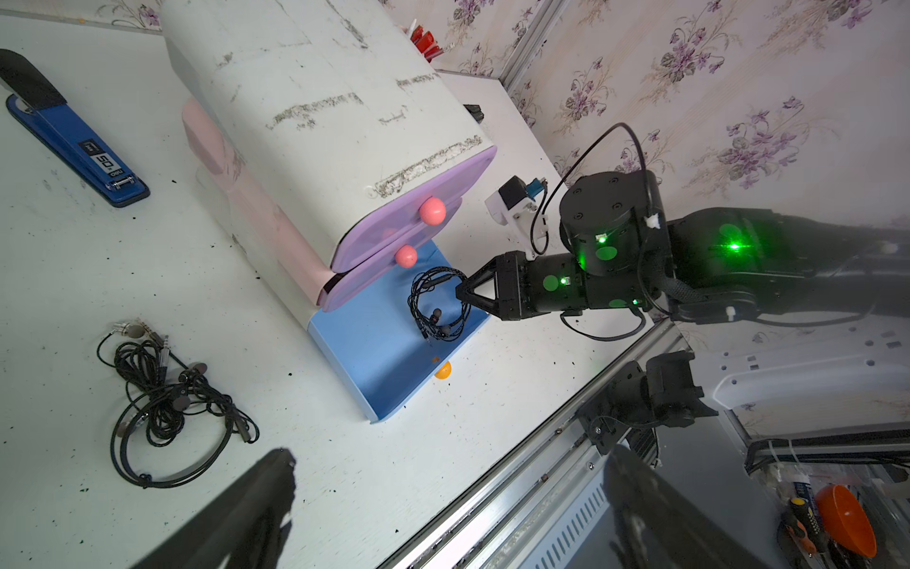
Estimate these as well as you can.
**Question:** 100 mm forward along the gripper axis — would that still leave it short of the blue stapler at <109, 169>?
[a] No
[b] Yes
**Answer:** b

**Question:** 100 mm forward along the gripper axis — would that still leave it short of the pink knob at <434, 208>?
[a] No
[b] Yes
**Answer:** b

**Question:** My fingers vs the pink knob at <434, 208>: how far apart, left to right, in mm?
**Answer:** 13 mm left.

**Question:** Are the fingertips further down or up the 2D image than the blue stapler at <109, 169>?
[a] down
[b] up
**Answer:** a

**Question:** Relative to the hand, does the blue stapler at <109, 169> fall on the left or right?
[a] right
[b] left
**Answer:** b

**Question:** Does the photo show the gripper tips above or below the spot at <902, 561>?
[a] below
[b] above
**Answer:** b

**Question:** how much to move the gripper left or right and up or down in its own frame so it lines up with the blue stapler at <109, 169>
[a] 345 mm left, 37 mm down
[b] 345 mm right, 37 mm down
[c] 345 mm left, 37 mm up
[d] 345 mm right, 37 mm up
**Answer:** c

